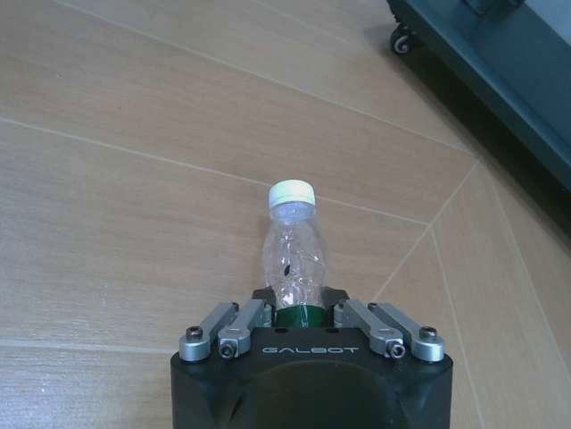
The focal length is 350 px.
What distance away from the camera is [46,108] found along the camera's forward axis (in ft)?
0.844

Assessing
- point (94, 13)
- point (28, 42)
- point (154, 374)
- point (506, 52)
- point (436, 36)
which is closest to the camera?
point (154, 374)

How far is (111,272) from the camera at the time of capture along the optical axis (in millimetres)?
223

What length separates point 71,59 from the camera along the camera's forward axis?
11.29 inches

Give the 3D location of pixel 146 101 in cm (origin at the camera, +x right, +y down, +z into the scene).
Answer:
(-11.5, -10.0, 29.9)

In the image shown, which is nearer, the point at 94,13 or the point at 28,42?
the point at 28,42

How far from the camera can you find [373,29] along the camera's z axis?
21.90 inches

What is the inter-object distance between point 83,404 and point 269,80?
1.088ft

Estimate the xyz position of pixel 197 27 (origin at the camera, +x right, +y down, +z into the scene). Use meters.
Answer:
(-0.090, -0.206, 0.376)

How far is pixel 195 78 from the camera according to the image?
33.7 cm

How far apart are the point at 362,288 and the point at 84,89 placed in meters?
0.280

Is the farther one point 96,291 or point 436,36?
point 436,36

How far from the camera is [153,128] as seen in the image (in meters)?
0.288

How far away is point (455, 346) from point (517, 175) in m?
0.322

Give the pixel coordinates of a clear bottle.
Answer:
(293, 250)

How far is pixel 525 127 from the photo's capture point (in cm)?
41.5

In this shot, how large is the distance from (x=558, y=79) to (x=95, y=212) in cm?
68.8

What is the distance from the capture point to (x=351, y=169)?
36.9cm
